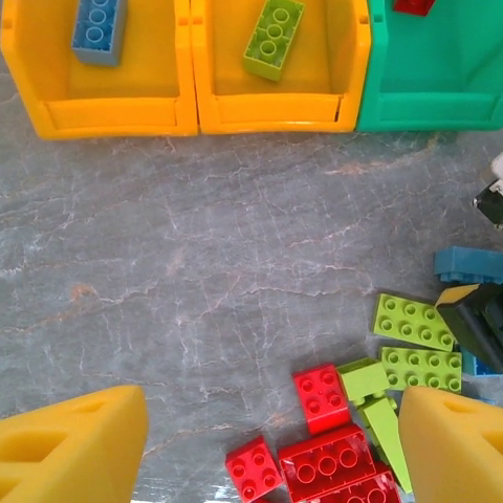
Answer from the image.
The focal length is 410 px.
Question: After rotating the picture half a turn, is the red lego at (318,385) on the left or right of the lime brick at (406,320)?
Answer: right

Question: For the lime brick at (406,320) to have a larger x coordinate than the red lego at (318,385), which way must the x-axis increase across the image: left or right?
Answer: right

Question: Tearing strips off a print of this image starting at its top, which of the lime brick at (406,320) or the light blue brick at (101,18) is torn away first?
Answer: the light blue brick

